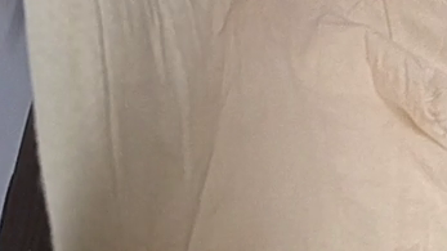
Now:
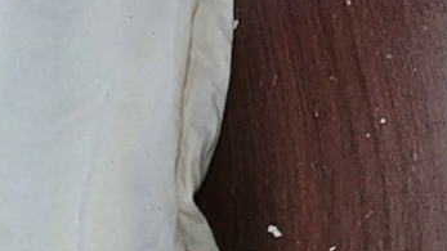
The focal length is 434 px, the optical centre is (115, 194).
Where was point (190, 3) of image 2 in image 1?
out of view
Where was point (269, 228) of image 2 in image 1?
out of view
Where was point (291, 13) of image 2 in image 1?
out of view
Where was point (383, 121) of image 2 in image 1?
out of view
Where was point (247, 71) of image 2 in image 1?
out of view
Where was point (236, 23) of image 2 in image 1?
out of view
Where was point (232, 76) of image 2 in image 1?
out of view
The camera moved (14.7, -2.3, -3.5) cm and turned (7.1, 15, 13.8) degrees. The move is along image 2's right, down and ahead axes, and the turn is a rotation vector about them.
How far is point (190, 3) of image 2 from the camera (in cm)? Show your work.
In image 1: out of view, so can't triangulate
Depth by eye ~ 14.8 cm
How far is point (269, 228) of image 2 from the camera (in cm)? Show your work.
In image 1: out of view, so can't triangulate
Depth by eye ~ 13.1 cm
